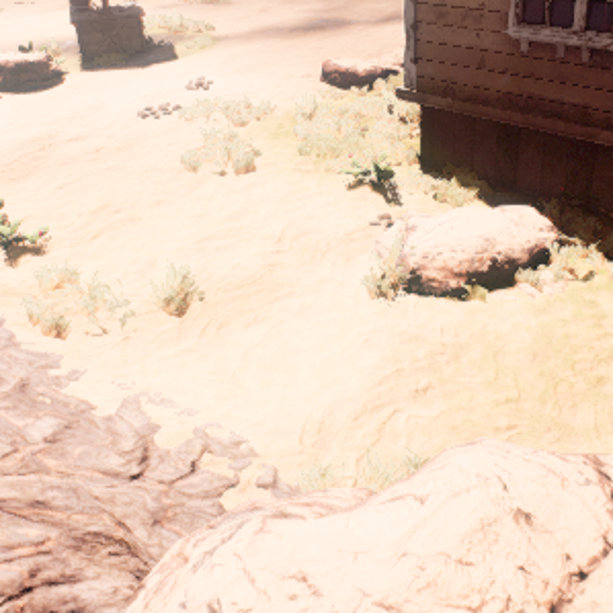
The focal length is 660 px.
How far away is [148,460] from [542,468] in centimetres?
243

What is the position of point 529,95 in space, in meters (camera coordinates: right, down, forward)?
(2.36, -2.21, 6.41)

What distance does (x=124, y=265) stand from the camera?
22.0 feet

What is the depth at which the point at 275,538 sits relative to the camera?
93.1 inches

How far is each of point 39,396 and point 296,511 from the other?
2.64 m

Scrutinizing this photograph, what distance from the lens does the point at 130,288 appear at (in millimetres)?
6370

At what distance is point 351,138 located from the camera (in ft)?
28.0

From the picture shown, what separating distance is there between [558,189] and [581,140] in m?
0.66

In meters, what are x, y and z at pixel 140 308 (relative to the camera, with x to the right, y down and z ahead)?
(-1.43, -0.05, 6.10)

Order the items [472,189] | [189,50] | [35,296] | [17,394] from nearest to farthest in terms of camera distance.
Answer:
[17,394]
[35,296]
[472,189]
[189,50]

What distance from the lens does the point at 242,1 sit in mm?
17391

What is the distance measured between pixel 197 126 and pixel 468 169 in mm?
4278

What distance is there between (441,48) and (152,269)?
3.89 m

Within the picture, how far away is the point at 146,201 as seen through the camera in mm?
7775

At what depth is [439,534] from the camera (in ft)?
7.39

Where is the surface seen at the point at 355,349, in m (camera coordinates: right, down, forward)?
(0.41, 0.29, 5.37)

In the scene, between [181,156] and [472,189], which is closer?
[472,189]

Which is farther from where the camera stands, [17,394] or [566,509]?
[17,394]

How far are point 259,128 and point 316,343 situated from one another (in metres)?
5.02

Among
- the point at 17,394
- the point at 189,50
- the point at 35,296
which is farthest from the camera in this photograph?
the point at 189,50

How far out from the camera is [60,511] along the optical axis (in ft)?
9.85

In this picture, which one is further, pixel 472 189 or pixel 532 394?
pixel 472 189

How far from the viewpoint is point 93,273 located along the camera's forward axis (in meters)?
6.66
